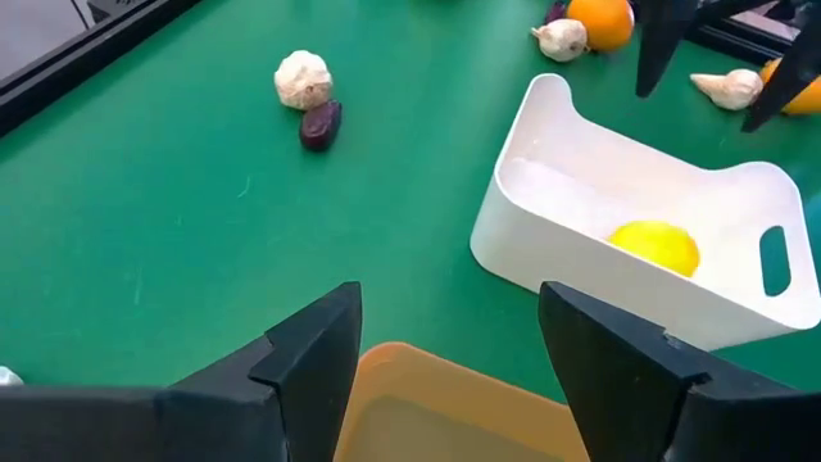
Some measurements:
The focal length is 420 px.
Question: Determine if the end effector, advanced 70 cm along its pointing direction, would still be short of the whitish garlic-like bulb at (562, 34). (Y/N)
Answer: N

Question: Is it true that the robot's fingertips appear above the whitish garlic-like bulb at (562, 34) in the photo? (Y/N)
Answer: N

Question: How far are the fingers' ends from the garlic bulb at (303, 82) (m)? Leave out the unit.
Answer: 0.271

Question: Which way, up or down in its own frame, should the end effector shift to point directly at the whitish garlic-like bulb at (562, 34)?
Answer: up

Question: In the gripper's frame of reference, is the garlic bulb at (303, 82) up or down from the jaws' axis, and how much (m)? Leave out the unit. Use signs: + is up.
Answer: 0.057

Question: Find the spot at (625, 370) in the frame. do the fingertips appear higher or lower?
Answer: higher

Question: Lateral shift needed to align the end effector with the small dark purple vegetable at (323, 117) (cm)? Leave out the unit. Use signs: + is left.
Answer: 8.1

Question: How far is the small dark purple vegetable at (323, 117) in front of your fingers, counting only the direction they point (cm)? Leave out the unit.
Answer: 23.7

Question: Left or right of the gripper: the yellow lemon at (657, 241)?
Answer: right

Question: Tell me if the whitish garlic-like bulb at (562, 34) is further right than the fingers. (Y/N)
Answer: Y

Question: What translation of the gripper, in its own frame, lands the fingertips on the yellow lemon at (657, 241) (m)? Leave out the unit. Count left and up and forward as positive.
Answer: (-0.154, -0.045, 0.166)

